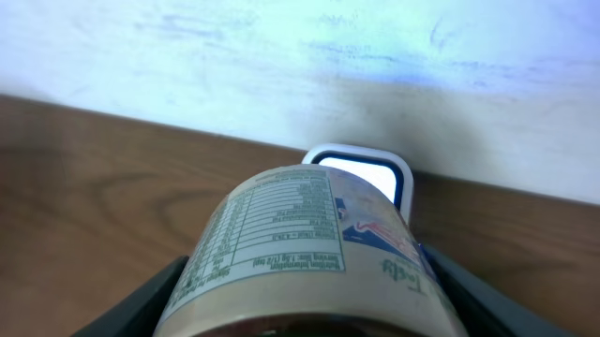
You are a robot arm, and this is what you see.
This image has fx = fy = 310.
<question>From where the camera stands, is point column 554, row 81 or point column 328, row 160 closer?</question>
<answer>point column 554, row 81</answer>
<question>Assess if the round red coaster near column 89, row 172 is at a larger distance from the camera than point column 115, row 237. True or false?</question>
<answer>round red coaster not found</answer>
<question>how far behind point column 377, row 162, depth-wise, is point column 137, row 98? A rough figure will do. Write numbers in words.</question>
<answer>ninety millimetres</answer>
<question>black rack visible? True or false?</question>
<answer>false</answer>
